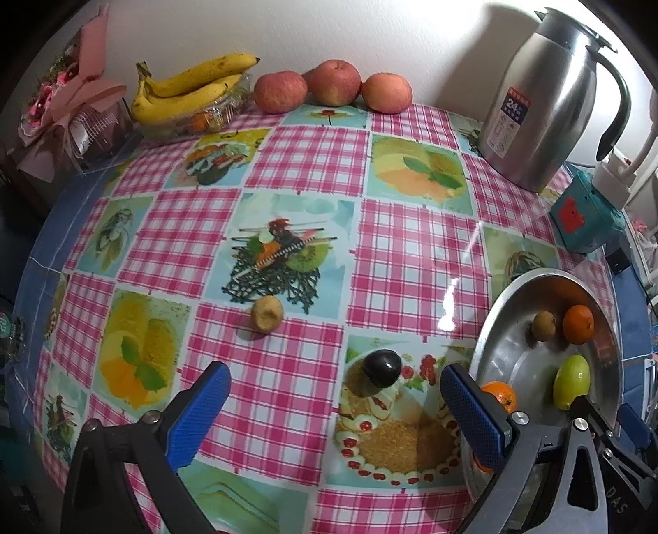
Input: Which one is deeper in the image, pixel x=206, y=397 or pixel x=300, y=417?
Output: Pixel x=300, y=417.
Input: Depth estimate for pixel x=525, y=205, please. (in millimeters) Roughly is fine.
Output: 234 millimeters.
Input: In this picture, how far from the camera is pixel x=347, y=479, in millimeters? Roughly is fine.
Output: 140 millimeters.
